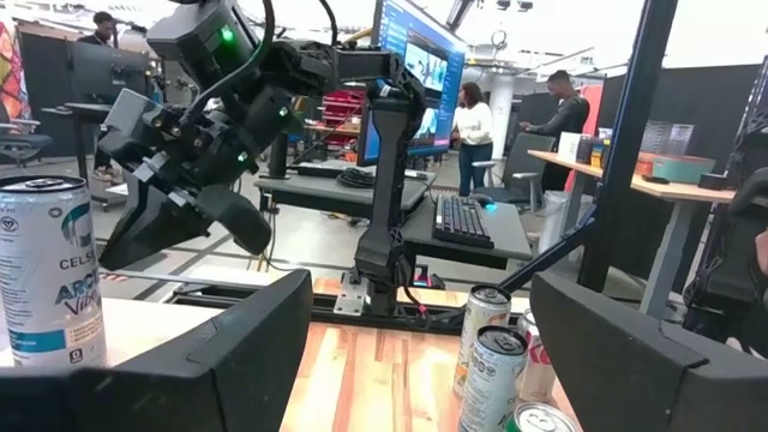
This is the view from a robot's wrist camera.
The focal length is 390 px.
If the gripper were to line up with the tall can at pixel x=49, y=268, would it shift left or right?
Left.
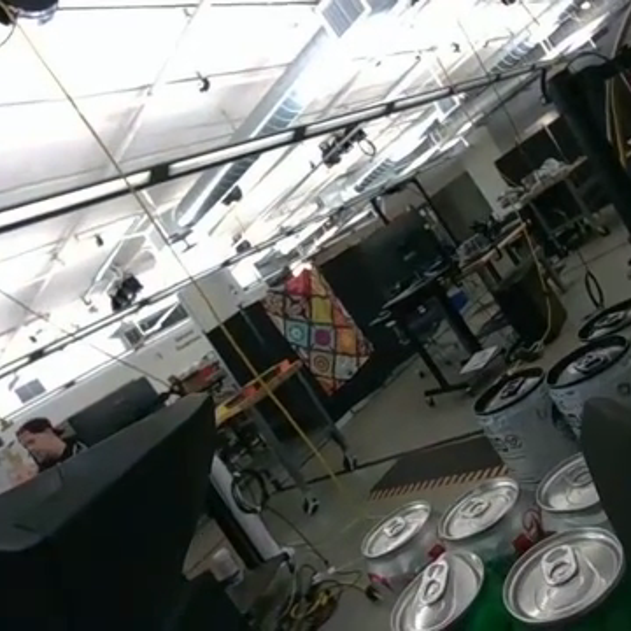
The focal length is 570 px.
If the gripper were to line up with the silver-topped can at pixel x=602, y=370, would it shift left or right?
Right.
